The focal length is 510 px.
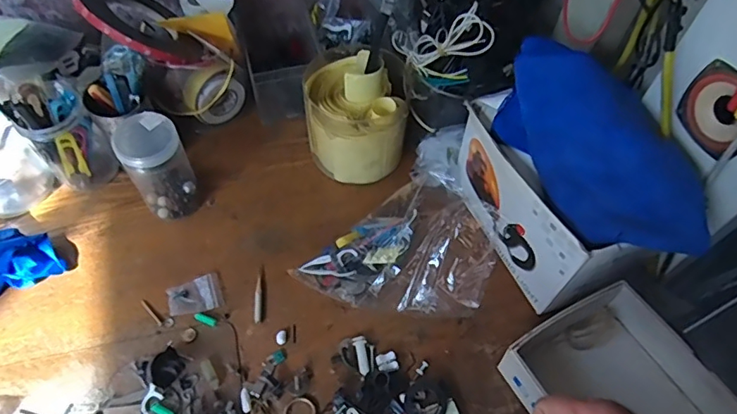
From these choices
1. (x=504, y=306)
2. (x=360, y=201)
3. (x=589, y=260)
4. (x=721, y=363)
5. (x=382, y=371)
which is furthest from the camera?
(x=721, y=363)

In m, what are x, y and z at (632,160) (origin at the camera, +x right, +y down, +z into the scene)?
(0.233, -0.041, 0.449)

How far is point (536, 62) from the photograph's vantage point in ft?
1.584

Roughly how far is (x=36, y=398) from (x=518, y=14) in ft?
2.191

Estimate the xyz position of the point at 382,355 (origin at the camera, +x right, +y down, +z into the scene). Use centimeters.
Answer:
(1.4, 15.3, 52.5)

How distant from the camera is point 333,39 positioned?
0.677 metres

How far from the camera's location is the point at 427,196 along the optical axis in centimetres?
59.9

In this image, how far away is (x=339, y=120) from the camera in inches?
22.57

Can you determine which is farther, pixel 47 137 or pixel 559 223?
pixel 47 137

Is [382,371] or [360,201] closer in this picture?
[382,371]

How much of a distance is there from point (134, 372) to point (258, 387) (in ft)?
0.416

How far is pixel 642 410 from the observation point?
0.499 metres

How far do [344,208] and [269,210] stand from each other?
0.092 m

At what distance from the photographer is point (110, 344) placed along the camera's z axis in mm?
529

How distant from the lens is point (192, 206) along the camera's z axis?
2.025 feet

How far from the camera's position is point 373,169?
2.073ft

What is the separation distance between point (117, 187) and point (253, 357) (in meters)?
0.286

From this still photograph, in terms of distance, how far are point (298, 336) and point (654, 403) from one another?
364 millimetres

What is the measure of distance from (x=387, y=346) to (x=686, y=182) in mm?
323

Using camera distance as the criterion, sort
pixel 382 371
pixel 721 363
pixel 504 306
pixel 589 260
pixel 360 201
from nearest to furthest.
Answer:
pixel 589 260 < pixel 382 371 < pixel 504 306 < pixel 360 201 < pixel 721 363

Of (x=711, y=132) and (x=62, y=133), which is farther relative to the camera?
(x=62, y=133)

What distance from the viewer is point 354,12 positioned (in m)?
0.727

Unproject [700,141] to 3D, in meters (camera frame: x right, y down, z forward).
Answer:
(0.312, -0.061, 0.477)
